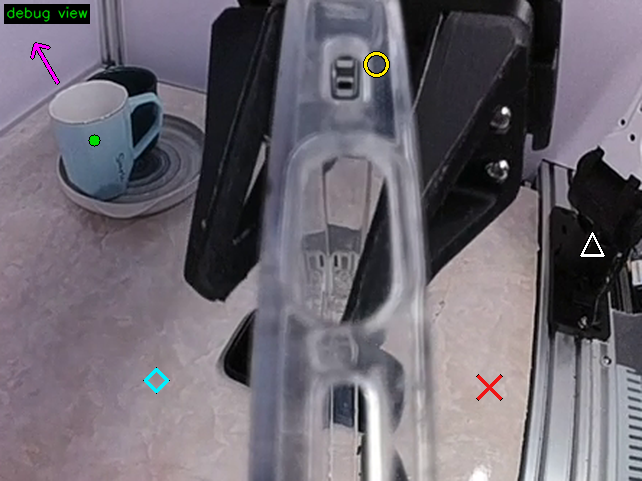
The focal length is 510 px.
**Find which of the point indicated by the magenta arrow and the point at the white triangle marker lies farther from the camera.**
The point indicated by the magenta arrow.

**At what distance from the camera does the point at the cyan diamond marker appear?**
0.393 m.

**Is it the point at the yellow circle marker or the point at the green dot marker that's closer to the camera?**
The point at the yellow circle marker.

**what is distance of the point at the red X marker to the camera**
0.421 m.

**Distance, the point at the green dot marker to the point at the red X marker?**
0.427 m.

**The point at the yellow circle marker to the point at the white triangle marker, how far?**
0.477 m.

